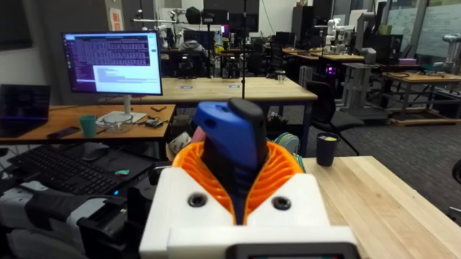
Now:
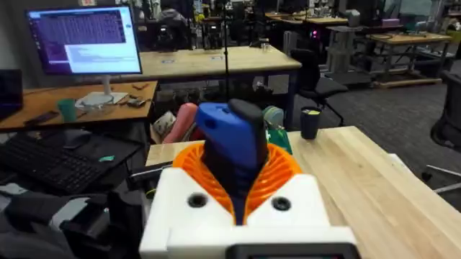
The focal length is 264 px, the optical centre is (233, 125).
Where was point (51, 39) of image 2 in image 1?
[82, 59]
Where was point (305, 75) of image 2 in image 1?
[321, 107]
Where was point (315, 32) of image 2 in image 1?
[330, 68]
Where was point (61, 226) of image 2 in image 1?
[78, 222]
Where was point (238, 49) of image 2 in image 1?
[254, 79]
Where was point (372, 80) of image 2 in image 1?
[388, 117]
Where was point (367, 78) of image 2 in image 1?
[384, 115]
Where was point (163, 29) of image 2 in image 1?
[184, 57]
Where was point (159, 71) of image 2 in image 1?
[178, 95]
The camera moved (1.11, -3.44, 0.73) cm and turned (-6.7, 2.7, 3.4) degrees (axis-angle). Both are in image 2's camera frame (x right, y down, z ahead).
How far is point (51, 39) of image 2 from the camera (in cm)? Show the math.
Same point in image 1: (82, 59)
Lens distortion: small
With the camera's turn undone = (82, 59) rotated by (6.7, -2.7, -3.4) degrees = (54, 33)
Disparity in y = 33 − 39 = -6 px, too small to triangulate
Estimated depth ≈ 150.9 cm
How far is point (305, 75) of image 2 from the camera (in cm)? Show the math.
Same point in image 1: (321, 107)
Lens distortion: small
With the camera's turn undone = (321, 107) rotated by (6.7, -2.7, -3.4) degrees = (307, 71)
Disparity in y = 71 − 75 = -4 px, too small to triangulate
Estimated depth ≈ 259.0 cm
